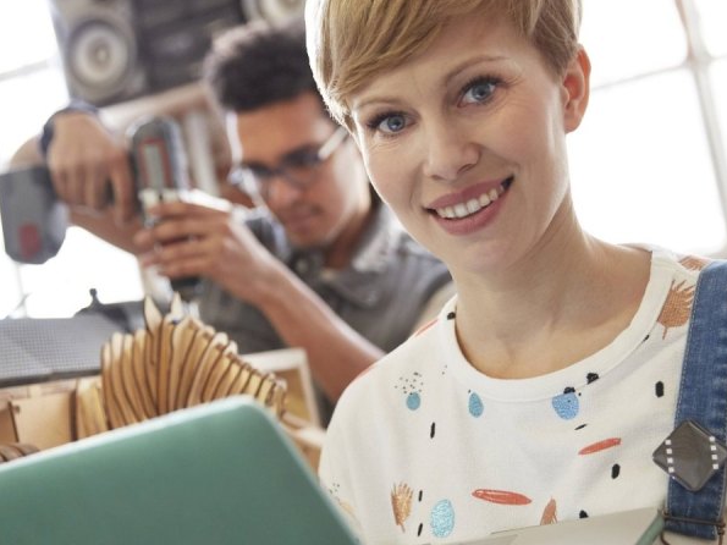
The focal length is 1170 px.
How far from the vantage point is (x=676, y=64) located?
3.40m

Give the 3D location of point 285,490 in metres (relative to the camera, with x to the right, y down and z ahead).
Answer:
(-0.03, 0.09, 0.50)

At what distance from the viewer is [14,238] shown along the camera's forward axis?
62.6 inches

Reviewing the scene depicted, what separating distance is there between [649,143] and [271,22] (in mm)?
1155

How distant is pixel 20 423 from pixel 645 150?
266 cm

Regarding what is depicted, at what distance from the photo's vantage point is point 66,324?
115cm

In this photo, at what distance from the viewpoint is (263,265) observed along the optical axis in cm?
184

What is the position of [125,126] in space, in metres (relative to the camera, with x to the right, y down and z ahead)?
(-0.71, -0.43, 3.48)

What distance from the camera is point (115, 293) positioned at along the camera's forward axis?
391cm

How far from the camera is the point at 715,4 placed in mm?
3333

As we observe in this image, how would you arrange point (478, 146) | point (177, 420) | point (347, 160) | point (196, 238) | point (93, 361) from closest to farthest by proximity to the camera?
point (177, 420) → point (478, 146) → point (93, 361) → point (196, 238) → point (347, 160)

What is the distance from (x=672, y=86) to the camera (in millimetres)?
3399

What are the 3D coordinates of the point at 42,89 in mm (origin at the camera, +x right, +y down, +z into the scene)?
(-1151, -654, 4209)

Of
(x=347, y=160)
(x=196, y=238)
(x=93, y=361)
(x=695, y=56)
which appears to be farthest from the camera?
(x=695, y=56)

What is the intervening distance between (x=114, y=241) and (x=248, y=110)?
1.83 feet

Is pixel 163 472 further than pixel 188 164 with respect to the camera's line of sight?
No

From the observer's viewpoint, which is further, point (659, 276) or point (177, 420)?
point (659, 276)

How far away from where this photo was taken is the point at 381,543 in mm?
912

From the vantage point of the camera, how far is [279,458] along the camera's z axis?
1.61ft

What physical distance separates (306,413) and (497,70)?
63cm

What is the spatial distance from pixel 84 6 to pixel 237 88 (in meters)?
1.43

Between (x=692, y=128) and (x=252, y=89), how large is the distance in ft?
5.44

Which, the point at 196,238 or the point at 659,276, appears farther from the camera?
the point at 196,238
